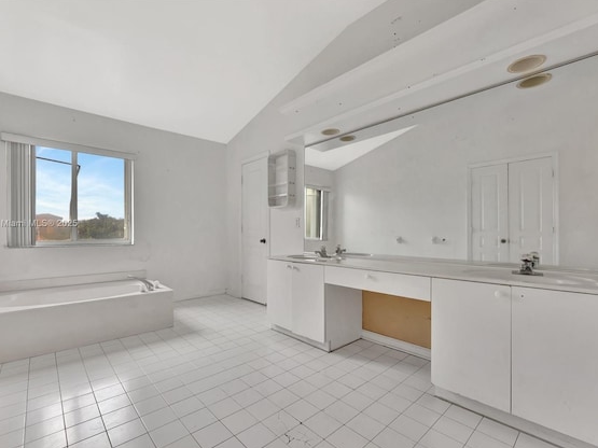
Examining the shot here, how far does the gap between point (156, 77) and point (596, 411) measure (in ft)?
13.9

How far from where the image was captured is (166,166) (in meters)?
3.92

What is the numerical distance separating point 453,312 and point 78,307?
10.1 feet

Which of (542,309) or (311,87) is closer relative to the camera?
(542,309)

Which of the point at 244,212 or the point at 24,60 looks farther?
the point at 244,212

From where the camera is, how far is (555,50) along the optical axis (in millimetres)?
1610

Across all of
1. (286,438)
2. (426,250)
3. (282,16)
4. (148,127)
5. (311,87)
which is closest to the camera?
(286,438)

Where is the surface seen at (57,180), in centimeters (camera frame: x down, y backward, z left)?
(-53, -310, 292)

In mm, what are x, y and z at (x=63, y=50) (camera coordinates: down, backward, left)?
(-1662, -2460, 2260)

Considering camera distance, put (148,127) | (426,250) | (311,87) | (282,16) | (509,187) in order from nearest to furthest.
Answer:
(509,187), (426,250), (282,16), (311,87), (148,127)

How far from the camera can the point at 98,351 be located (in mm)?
2328

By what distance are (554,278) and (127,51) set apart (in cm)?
384

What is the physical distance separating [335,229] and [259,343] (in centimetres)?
133

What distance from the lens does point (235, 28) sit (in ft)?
8.71

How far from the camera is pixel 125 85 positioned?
3.01 meters

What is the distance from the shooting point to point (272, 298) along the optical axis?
2822mm

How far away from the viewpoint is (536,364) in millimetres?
1402

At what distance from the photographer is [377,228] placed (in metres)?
2.46

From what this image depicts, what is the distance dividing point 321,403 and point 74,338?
233 centimetres

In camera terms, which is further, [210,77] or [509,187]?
[210,77]

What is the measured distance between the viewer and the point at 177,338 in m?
2.64

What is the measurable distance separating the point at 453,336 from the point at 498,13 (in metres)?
1.87

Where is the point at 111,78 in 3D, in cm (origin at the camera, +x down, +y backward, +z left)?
(-161, -288, 208)
